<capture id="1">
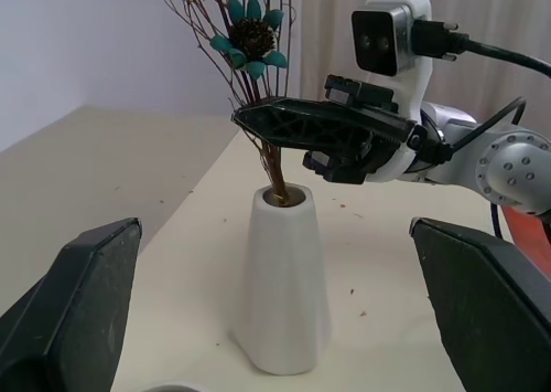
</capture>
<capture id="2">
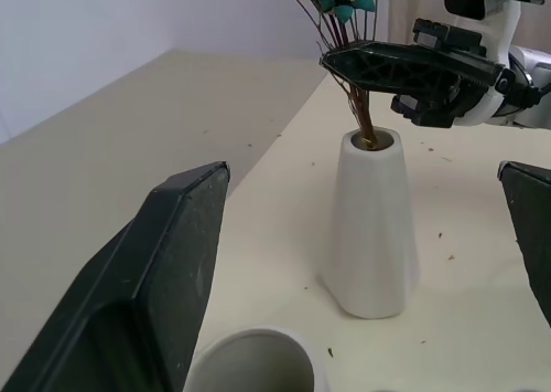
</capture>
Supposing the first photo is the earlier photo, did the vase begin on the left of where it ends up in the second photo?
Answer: yes
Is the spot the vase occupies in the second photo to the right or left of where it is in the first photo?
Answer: right
